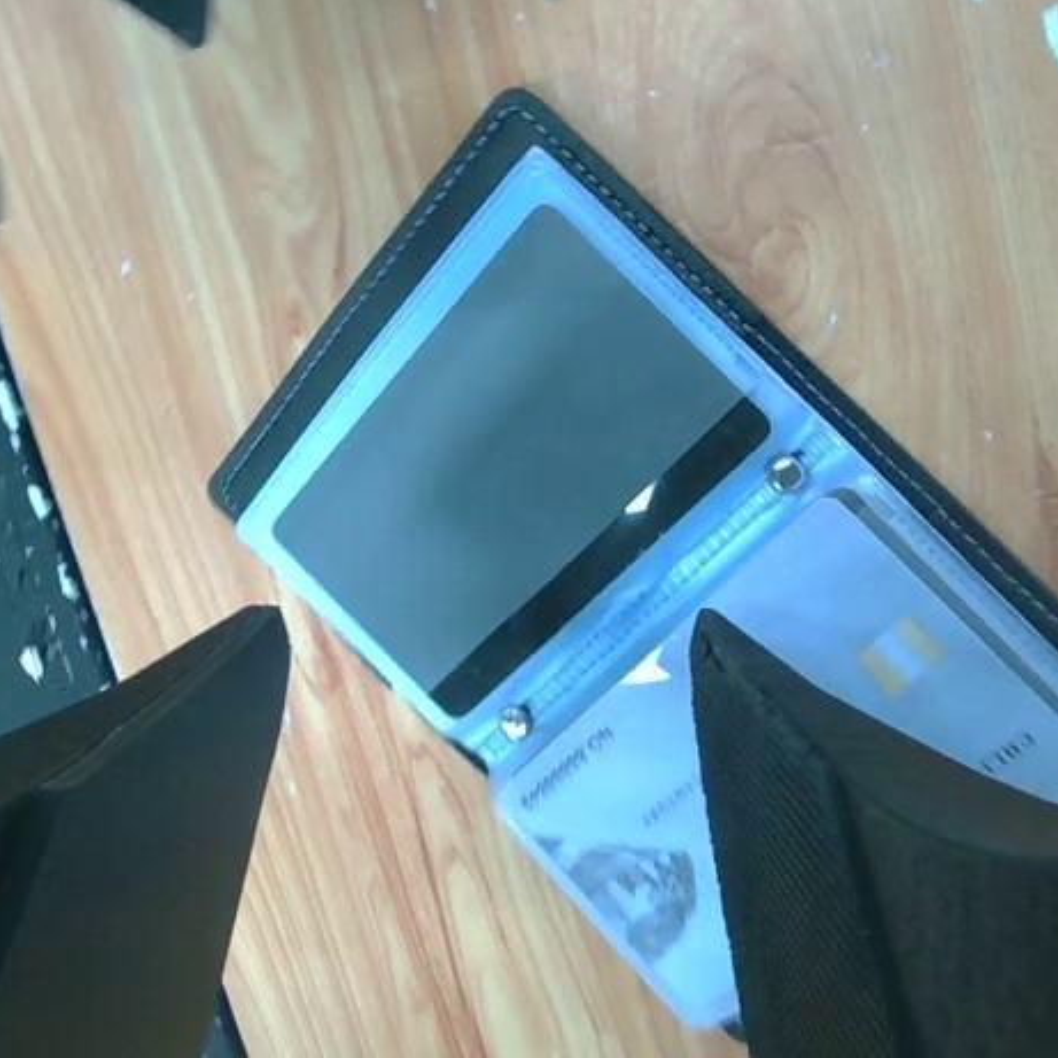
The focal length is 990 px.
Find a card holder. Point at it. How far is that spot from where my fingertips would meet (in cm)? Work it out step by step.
Where the fingertips would meet: pixel (477, 632), depth ≈ 14.9 cm
Card holder: pixel (549, 462), depth ≈ 17.3 cm
Forward = object depth - fingertip depth = 17.3 - 14.9 = 2.4 cm
Right of the fingertips ≈ 1.2 cm
Down from the fingertips ≈ -2.6 cm
Total distance = √(forward² + right² + down²) = √(2.4² + 1.2² + (-2.6)²) = 3.7 cm
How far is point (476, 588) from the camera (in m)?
0.18
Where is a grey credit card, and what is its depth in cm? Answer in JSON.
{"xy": [831, 597], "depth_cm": 15.7}
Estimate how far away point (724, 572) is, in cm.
16.6
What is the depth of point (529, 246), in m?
0.17
